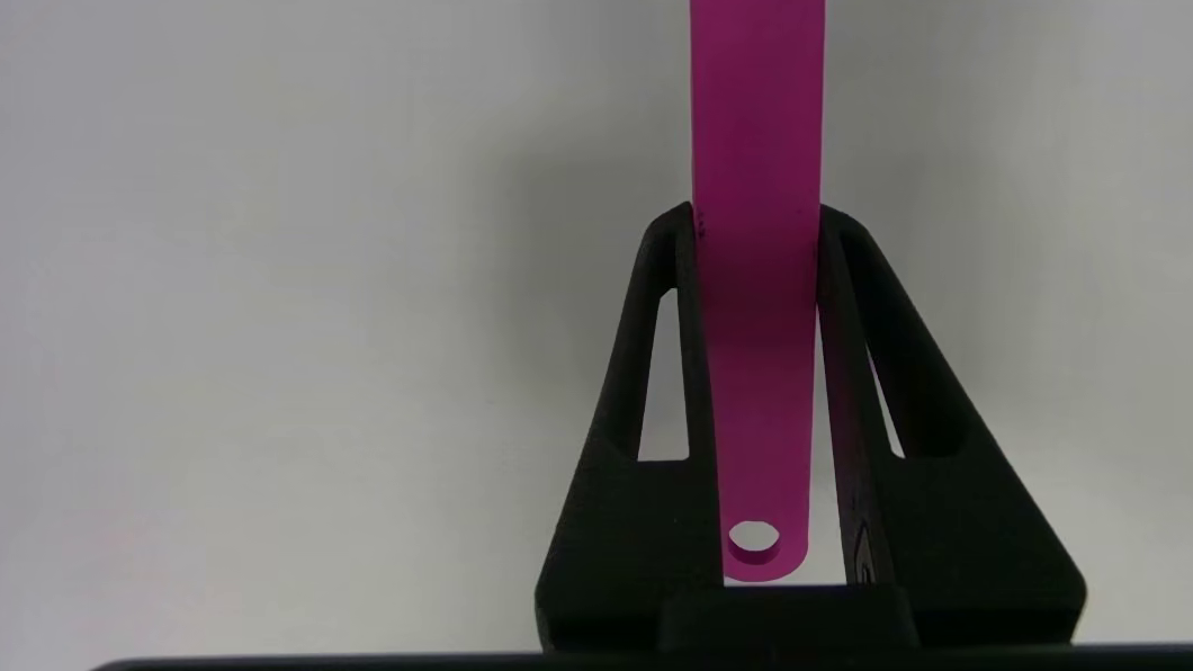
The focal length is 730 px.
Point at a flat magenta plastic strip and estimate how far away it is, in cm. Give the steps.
Position in the image: (758, 199)
Edges: (694, 221), (818, 221)
Size in the image = 818 − 694 = 124 px
Physical size ≈ 2.0 cm
Distance = focal length × physical size ÷ size in the image = 730 × 2.0 ÷ 124 = 11.8 cm
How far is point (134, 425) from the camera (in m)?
0.17
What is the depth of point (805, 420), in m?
0.13
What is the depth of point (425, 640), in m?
0.17
